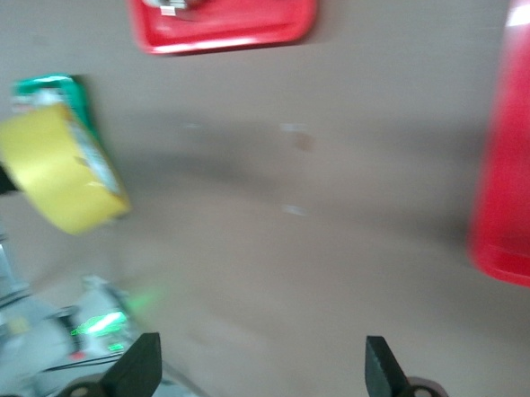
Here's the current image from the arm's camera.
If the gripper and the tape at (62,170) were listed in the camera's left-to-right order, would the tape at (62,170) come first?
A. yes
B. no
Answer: A
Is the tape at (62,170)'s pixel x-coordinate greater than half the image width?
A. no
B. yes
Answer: A
